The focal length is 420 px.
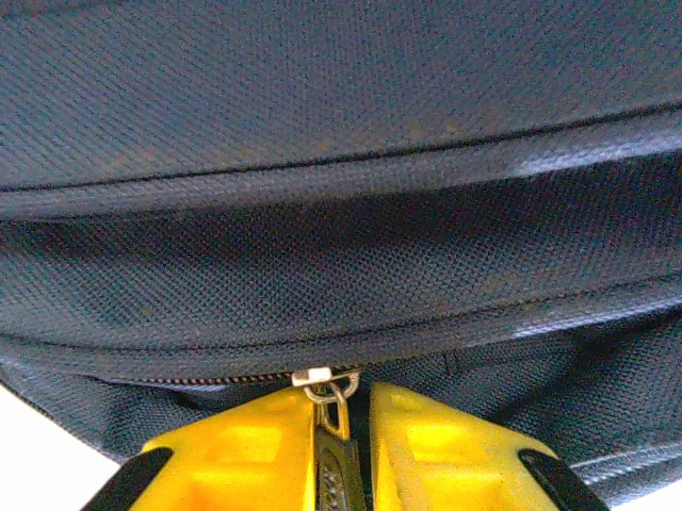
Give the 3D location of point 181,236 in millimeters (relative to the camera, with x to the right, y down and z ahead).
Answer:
(-30, -3, 80)

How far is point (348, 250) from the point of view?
0.256ft

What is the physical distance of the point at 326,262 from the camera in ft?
0.259

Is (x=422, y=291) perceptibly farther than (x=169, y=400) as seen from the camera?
No

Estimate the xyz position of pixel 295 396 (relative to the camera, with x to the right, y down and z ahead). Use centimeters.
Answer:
(-0.8, 2.8, 8.2)

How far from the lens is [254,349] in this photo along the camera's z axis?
0.256 feet

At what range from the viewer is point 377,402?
0.261ft

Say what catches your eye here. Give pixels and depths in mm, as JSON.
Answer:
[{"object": "slider", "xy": [317, 377], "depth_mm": 78}]

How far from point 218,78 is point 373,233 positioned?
0.129 feet

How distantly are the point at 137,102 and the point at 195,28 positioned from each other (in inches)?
0.68

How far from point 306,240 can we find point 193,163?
0.078ft

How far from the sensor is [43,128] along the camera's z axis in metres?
0.074

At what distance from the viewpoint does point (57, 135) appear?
0.244ft

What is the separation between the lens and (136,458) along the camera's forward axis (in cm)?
6.2

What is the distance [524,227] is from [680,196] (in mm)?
28

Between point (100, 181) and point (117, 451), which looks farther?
point (117, 451)

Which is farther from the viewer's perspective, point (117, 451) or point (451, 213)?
point (117, 451)

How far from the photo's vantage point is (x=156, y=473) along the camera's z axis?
5.8cm
